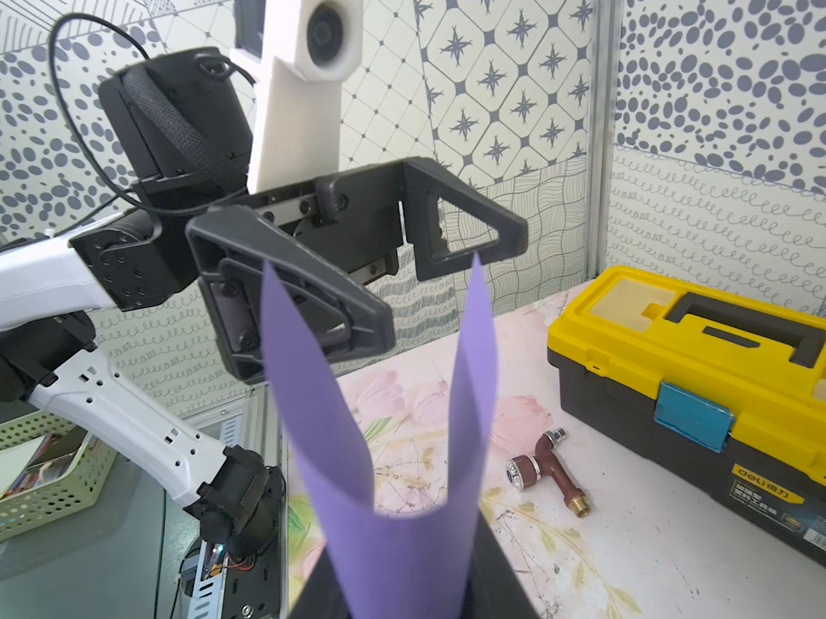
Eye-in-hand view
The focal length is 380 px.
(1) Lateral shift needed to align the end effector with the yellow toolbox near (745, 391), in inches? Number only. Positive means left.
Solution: -12.9
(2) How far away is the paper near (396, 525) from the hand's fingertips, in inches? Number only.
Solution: 2.1
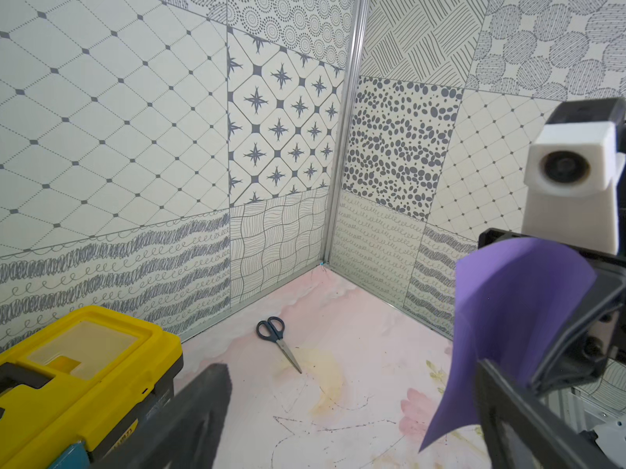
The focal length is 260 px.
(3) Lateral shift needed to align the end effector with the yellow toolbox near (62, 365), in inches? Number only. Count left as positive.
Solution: +14.3
